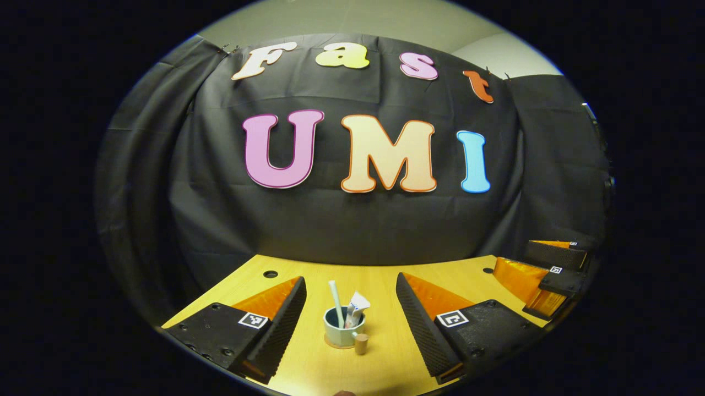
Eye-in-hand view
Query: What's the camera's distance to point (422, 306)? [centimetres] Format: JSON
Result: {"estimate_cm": 8}
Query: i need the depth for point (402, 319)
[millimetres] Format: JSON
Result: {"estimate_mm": 312}
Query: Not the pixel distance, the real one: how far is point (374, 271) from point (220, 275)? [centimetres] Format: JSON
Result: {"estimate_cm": 71}
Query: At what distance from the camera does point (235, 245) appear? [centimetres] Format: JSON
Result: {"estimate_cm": 58}
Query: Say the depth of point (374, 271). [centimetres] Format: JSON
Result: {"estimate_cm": 56}
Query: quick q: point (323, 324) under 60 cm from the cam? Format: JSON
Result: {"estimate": true}
